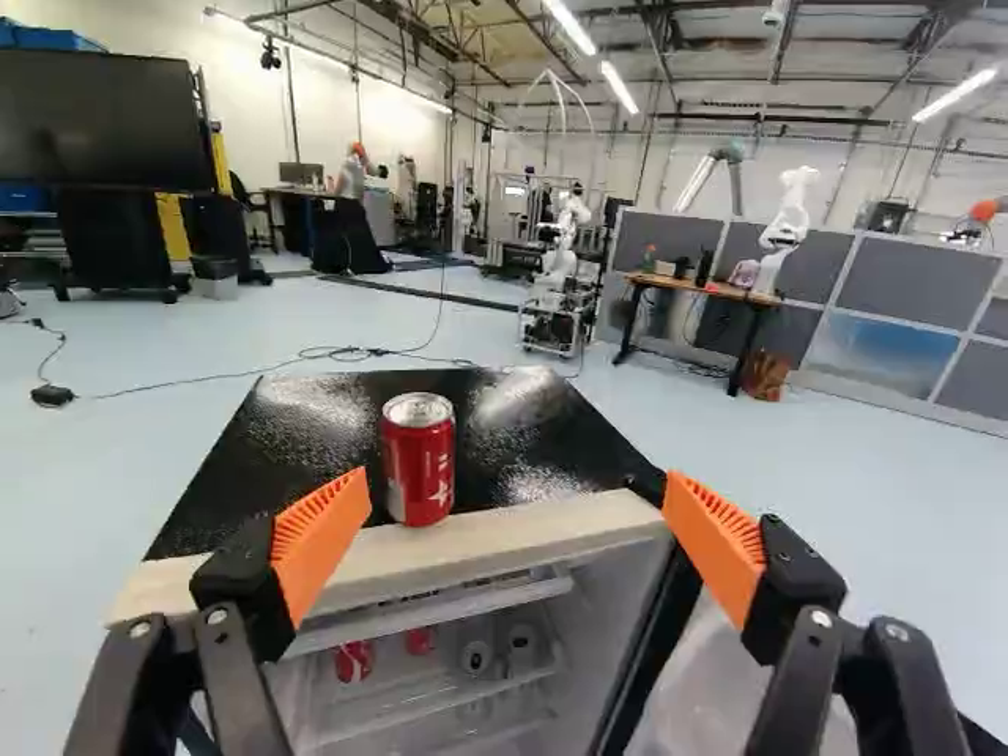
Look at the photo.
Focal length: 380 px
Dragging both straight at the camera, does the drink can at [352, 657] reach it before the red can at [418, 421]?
No
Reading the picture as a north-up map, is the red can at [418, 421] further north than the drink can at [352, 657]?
Yes
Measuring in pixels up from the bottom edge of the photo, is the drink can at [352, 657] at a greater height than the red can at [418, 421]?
No
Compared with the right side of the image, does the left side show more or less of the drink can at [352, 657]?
More
